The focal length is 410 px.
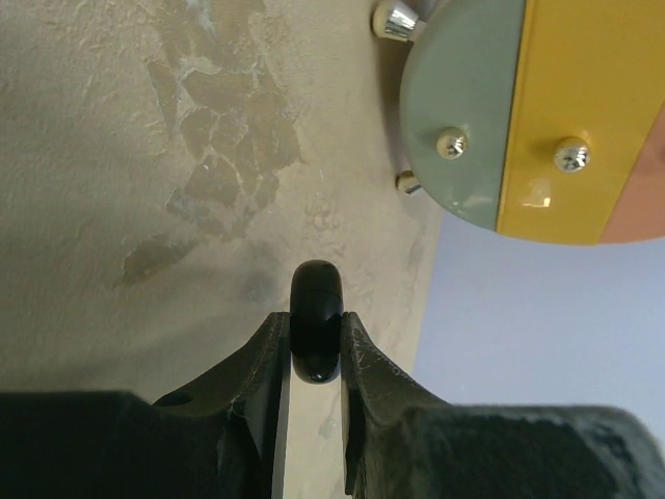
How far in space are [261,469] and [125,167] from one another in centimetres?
9.7

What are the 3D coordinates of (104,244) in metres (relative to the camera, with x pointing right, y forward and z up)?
(-0.070, 0.121, 0.002)

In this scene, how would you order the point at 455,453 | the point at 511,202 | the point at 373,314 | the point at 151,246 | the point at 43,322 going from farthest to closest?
the point at 373,314 > the point at 511,202 > the point at 151,246 > the point at 43,322 > the point at 455,453

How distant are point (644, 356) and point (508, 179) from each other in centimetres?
44.5

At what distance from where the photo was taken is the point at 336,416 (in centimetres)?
34.6

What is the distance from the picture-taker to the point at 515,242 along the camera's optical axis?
0.637m

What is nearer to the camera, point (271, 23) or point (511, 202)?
point (271, 23)

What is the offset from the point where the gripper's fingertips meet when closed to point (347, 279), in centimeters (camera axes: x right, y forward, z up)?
(1.6, 16.7, 0.5)

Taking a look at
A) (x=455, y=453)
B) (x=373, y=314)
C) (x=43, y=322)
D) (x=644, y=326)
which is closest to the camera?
(x=455, y=453)

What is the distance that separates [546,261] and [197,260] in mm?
594

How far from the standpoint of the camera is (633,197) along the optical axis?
0.282 meters

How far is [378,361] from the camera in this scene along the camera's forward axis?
0.318ft

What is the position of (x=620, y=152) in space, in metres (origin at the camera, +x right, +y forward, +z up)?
(0.182, 0.257, 0.065)

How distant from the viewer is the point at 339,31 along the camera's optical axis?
231mm

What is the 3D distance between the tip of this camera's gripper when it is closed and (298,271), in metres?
0.020

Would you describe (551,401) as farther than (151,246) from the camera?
Yes

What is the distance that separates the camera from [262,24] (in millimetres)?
169

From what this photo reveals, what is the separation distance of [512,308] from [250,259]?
1.798 feet

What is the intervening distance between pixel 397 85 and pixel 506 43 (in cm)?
12.0

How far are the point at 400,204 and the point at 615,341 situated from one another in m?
0.414

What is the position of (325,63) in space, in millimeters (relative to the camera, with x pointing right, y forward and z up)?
(-7, 224, 105)

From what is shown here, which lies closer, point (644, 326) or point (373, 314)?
point (373, 314)

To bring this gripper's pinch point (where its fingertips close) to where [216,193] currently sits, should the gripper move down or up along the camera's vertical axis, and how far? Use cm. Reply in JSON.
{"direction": "up", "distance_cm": 4.9}

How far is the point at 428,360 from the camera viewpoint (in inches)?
26.54

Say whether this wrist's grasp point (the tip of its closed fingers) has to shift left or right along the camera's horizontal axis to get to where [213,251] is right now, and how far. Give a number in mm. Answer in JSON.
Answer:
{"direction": "left", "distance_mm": 43}

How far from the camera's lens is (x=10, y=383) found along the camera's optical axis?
10.3cm

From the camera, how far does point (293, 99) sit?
200mm
